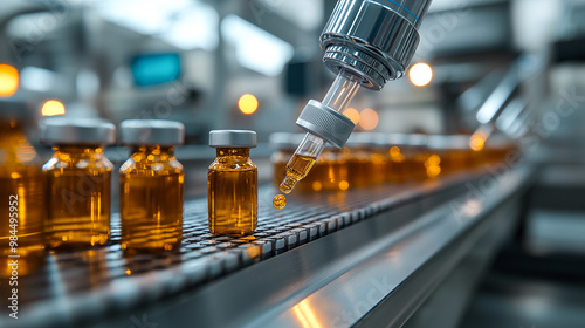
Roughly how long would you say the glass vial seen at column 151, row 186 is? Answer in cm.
In real life, the glass vial seen at column 151, row 186 is about 5.1 cm long.
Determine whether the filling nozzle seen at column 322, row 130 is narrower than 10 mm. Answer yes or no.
No
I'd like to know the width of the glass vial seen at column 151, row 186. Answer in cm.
The true width of the glass vial seen at column 151, row 186 is 2.4 cm.
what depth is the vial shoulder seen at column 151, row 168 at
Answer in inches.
Seen from the camera, the vial shoulder seen at column 151, row 168 lies at a depth of 8.9 in.
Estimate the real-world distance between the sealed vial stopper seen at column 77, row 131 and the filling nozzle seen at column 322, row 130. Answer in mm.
The real-world distance between the sealed vial stopper seen at column 77, row 131 and the filling nozzle seen at column 322, row 130 is approximately 91 mm.
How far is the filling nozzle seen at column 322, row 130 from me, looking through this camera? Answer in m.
From the lens, the filling nozzle seen at column 322, row 130 is about 0.228 m away.
